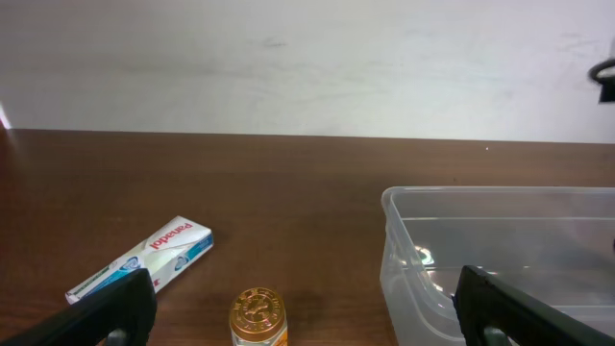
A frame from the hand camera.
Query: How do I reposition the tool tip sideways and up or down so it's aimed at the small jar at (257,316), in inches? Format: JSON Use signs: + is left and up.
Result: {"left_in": 1.4, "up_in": -4.6}
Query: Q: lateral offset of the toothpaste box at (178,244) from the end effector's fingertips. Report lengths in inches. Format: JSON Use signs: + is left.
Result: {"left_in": 5.2}
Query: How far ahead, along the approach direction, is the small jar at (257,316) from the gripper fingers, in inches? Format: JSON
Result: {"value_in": 3.2}
